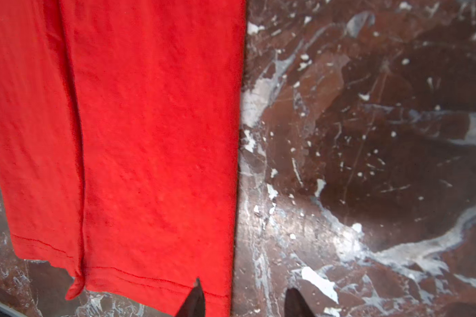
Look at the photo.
The lateral offset of the red cloth @ (110, 47) from the gripper fingertips is 9 centimetres to the left.
Along the tool axis, the red cloth @ (110, 47) sits beyond the tool tip by 11 centimetres.
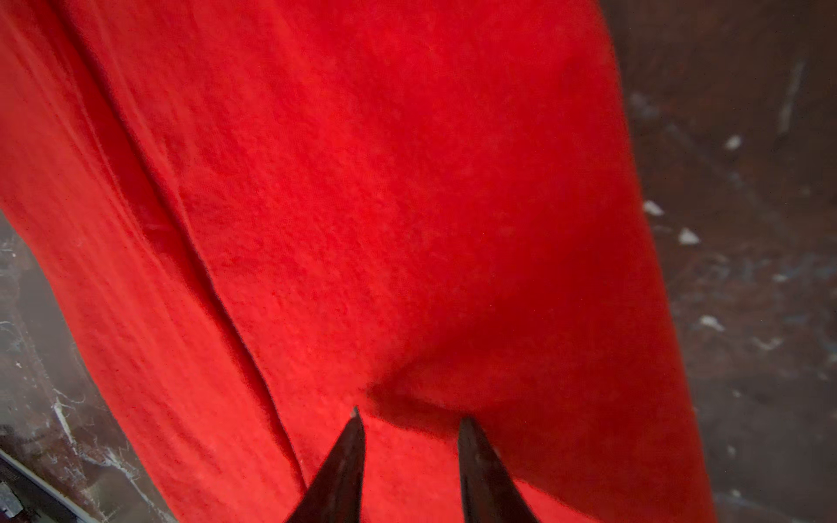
Along the tool axis, the red fabric @ (321, 200) sits beyond the tool tip by 2 centimetres.
